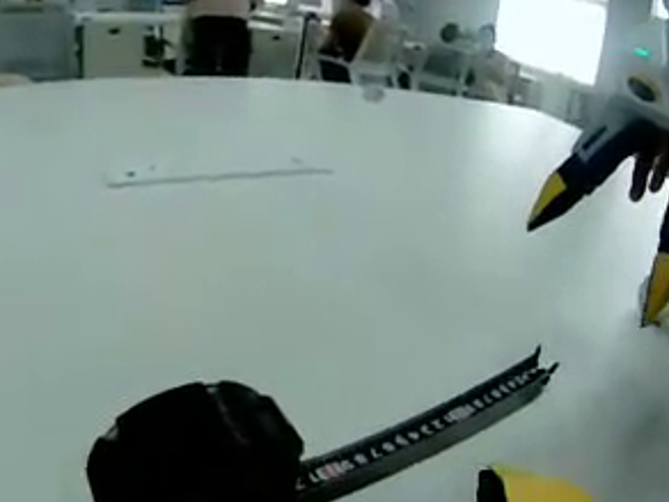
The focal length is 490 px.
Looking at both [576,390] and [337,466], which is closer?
[337,466]

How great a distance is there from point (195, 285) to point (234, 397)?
0.673 feet

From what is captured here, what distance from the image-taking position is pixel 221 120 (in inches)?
30.72

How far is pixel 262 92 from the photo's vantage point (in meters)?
1.038

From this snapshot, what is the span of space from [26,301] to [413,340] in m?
0.290

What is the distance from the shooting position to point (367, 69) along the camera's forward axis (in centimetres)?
312.6

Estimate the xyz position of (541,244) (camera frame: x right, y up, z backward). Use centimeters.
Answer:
(27.2, 0.8, -59.4)

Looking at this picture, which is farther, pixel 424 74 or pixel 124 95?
pixel 424 74

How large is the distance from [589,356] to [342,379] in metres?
0.247

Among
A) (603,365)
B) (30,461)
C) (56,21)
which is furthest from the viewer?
(56,21)

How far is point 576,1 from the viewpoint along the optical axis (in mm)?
4658

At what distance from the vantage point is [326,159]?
2.284 feet

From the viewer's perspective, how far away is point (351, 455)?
0.821ft

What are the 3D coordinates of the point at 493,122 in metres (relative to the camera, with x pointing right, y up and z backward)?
(0.462, 0.349, -1.298)

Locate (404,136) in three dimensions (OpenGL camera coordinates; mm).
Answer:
(140, 216, -918)

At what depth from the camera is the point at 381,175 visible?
685 millimetres

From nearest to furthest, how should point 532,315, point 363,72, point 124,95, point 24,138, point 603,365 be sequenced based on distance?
point 603,365 < point 532,315 < point 24,138 < point 124,95 < point 363,72

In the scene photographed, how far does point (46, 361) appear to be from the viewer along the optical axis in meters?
0.260

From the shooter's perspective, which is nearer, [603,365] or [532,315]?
[603,365]

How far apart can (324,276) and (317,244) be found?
0.054 metres

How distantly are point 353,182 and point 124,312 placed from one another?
1.264ft

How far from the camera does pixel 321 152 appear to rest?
2.382 ft

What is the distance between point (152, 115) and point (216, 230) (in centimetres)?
40.8
